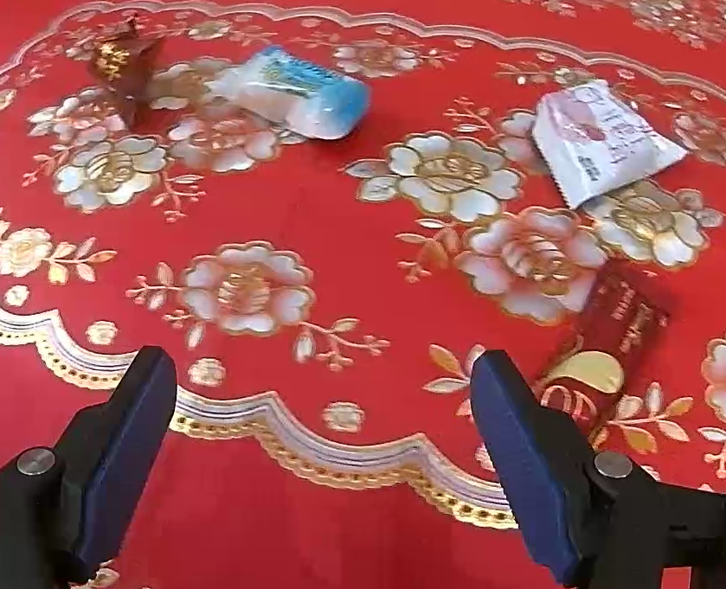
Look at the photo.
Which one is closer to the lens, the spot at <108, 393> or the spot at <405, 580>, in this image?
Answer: spot at <405, 580>
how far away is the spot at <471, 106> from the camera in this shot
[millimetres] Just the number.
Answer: 255
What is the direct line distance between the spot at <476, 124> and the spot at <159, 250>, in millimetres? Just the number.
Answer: 159
